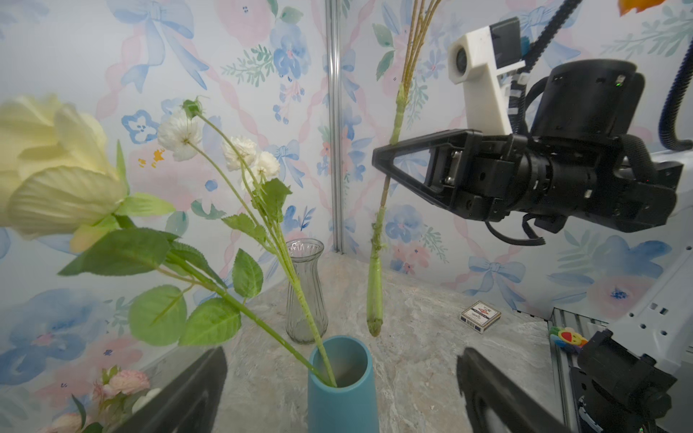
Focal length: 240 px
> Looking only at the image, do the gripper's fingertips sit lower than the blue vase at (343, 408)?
No.
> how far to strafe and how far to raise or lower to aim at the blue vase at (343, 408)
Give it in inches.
Approximately 0.2 inches right and 7.0 inches down.
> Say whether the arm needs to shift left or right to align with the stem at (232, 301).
Left, no doubt.
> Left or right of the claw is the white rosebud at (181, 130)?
It's left for the white rosebud at (181, 130).
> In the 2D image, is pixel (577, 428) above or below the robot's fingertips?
In the 2D image, pixel (577, 428) is below the robot's fingertips.
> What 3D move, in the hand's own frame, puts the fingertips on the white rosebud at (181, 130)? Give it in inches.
Move the gripper 8.8 inches left, 1.7 inches up and 12.1 inches forward.
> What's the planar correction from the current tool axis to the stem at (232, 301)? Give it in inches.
To line the gripper up with the stem at (232, 301) in its own frame, it should move 3.6 inches left and 2.5 inches down.
